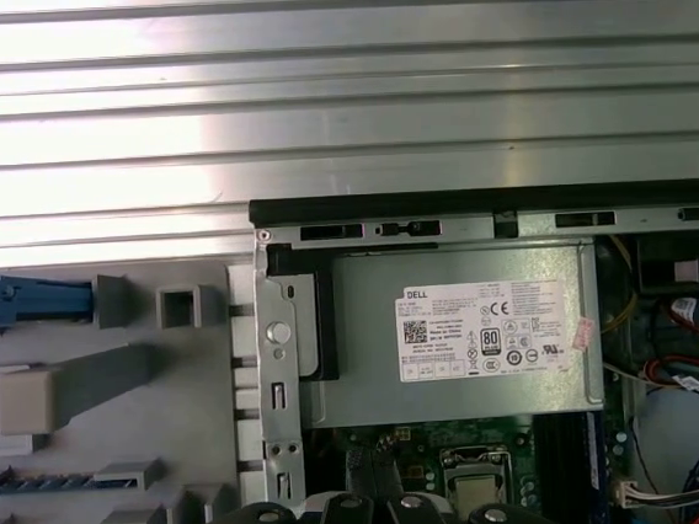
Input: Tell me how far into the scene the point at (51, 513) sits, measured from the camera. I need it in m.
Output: approx. 0.351 meters
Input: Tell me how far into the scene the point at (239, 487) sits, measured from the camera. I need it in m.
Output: approx. 0.362 meters
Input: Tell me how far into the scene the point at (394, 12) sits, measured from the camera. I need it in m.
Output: approx. 0.392 meters
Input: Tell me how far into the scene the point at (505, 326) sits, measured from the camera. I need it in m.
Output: approx. 0.220 meters
